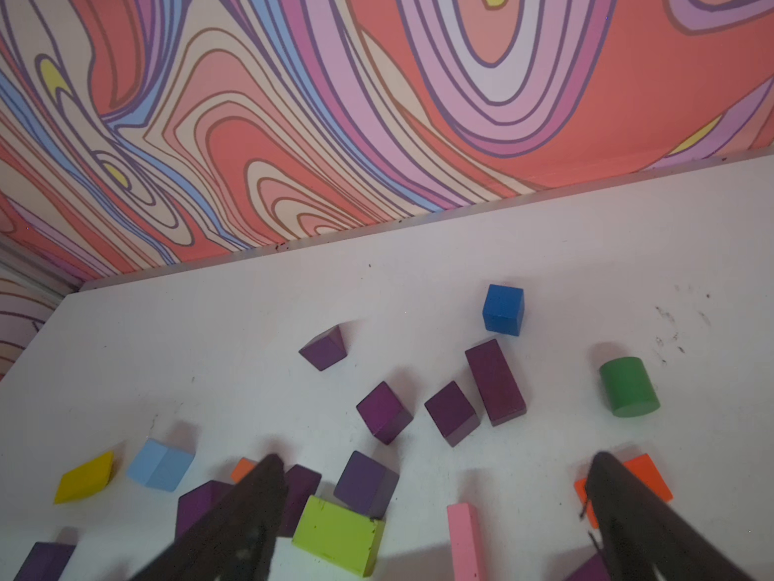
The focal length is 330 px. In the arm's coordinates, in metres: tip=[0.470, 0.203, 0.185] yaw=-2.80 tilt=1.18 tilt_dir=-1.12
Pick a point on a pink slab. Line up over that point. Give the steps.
Pink slab: at (463, 537)
Where the gripper would land: (500, 538)
Offset right in the image ≈ -0.020 m
Offset up in the image ≈ -0.002 m
Image right, in the arm's axes = (cos(yaw), sin(yaw)) = (cos(-2.80), sin(-2.80)) = (-0.942, -0.335)
Image up, in the arm's axes = (-sin(yaw), cos(yaw)) = (0.335, -0.942)
Move = offset right × image right + offset up × image up = -0.020 × (-0.942, -0.335) + (-0.002) × (0.335, -0.942) = (0.018, 0.009) m
New position = tip + move = (0.470, 0.203) + (0.018, 0.009) = (0.488, 0.212) m
Length of the move = √(0.018² + 0.009²) = 0.02012 m
Lined up already (within 0.02 m)? 0.02012 ≥ 0.02, so no
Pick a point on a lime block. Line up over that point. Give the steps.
Lime block: at (336, 532)
Where the gripper would land: (500, 538)
Offset right in the image ≈ -0.114 m
Offset up in the image ≈ 0.002 m
Image right, in the arm's axes = (cos(yaw), sin(yaw)) = (cos(-2.80), sin(-2.80)) = (-0.942, -0.335)
Image up, in the arm's axes = (-sin(yaw), cos(yaw)) = (0.335, -0.942)
Move = offset right × image right + offset up × image up = -0.114 × (-0.942, -0.335) + 0.002 × (0.335, -0.942) = (0.108, 0.036) m
New position = tip + move = (0.470, 0.203) + (0.108, 0.036) = (0.578, 0.239) m
Length of the move = √(0.108² + 0.036²) = 0.114 m
Lined up already (within 0.02 m)? 0.114 ≥ 0.02, so no
